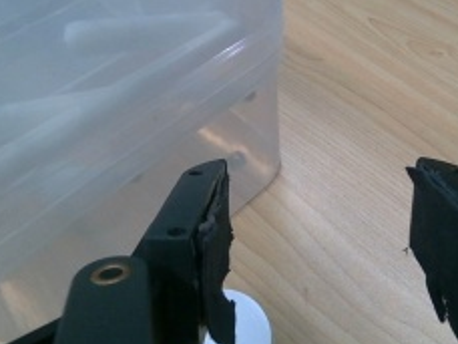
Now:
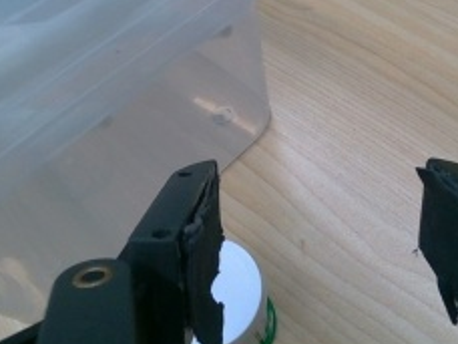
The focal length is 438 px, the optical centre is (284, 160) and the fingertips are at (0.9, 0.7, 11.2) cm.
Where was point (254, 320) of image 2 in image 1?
out of view
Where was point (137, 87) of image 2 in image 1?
[169, 147]
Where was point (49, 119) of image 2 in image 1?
[90, 178]
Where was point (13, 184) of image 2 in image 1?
[52, 236]
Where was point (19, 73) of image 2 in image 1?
[69, 138]
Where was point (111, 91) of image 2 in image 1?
[147, 152]
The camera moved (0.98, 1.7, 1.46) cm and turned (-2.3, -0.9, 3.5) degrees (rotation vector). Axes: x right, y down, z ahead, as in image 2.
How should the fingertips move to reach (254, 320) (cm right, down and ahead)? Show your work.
Same point in image 1: out of view, so can't triangulate
Depth by eye ≈ 14.9 cm
Right of the camera = (x − centre x) × depth ÷ focal length = (254 − 284) × 14.9 ÷ 438 = -1.0 cm
Down from the camera = (y − centre y) × depth ÷ focal length = (320 − 160) × 14.9 ÷ 438 = 5.4 cm
From the fingertips = (right, down, depth) − fingertips = (-1.0, 5.4, 14.9) − (0.9, 0.7, 11.2) = (-1.9, 4.7, 3.7) cm
Is that point where the fingertips would close? no
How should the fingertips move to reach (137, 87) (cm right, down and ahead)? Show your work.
Same point in image 1: (169, 147)
Lens distortion: small
With the camera's turn undone = (169, 147) rotated by (2.3, 0.9, -3.5) degrees = (175, 136)
Disparity in y = 136 − 87 = 49 px
Pixels from centre = 136 − 160 = -24 px
Depth = (focal length × move down − pixels from centre × move ahead) ÷ disparity = (438 × 1.7 − (-24) × 1.46) ÷ 49 = (744.6 − (-35.04)) ÷ 49 = 779.64 ÷ 49 = 15.9 cm
Right of the camera = (x − centre x) × depth ÷ focal length = (137 − 284) × 15.9 ÷ 438 = -5.3 cm
Down from the camera = (y − centre y) × depth ÷ focal length = (87 − 160) × 15.9 ÷ 438 = -2.6 cm
From the fingertips = (right, down, depth) − fingertips = (-5.3, -2.6, 15.9) − (0.9, 0.7, 11.2) = (-6.2, -3.3, 4.7) cm
Is that point where the fingertips would close? no
